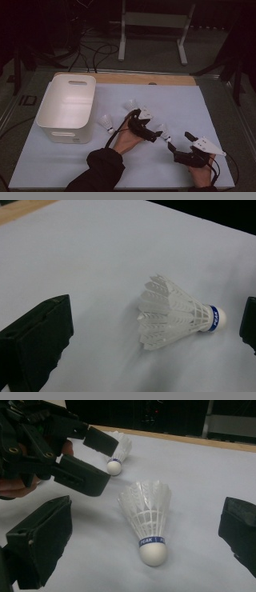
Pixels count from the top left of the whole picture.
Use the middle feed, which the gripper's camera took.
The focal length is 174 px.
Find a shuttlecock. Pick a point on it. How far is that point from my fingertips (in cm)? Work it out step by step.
Where the fingertips would meet: pixel (156, 306), depth ≈ 11.2 cm
Shuttlecock: pixel (178, 314), depth ≈ 12.5 cm
Forward = object depth − fingertip depth = 12.5 − 11.2 = 1.3 cm
Right of the fingertips ≈ 1.8 cm
Down from the fingertips ≈ 0.7 cm
Distance = √(forward² + right² + down²) = √(1.3² + 1.8² + 0.7²) = 2.3 cm
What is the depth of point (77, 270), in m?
0.211
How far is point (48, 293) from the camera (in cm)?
18.5
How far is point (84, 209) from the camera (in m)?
0.314
